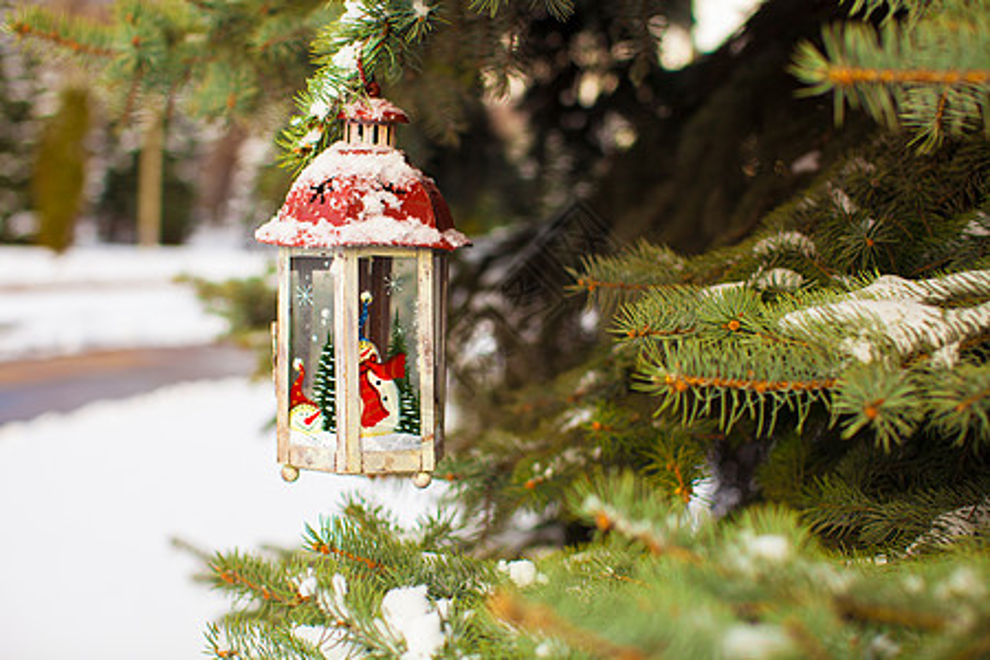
**Question:** Could you figure out which of the hanging ornament and the spot at <742, 144> is farther away?
**Answer:** spot at <742, 144>

**Question:** Determine whether the spot at <687, 172> or the lantern glass panel at <311, 350> is closer to the camera.
**Answer:** lantern glass panel at <311, 350>

**Question:** Given the spot at <687, 199> and the spot at <232, 80>, return the one closer to the camera.
**Answer:** spot at <232, 80>

**Question:** how far away is the lantern glass panel at <311, 350> from the hanging ornament at <361, 306>
Use centimetres.
**Answer:** 4.2

